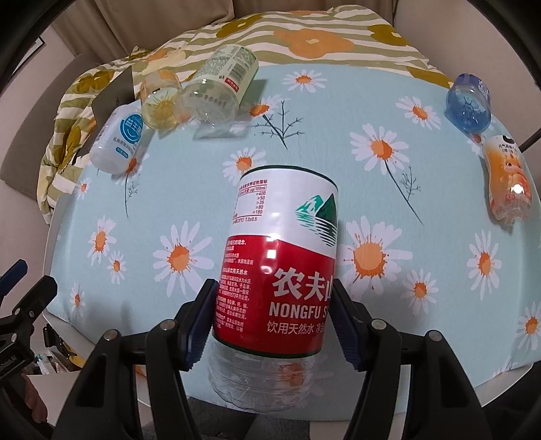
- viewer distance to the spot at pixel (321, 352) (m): 0.127
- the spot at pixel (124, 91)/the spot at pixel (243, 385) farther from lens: spot at pixel (124, 91)
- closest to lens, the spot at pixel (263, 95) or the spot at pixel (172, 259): spot at pixel (172, 259)
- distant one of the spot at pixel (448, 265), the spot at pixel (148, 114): spot at pixel (148, 114)
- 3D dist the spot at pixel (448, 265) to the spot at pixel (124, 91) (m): 1.032
